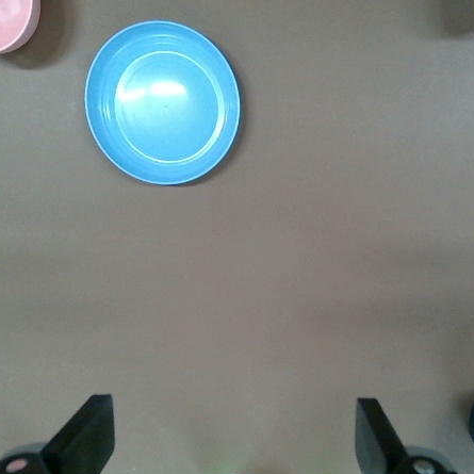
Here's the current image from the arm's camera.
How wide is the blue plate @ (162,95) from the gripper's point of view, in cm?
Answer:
~19.9 cm
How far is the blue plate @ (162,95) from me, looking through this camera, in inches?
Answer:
~21.3 in
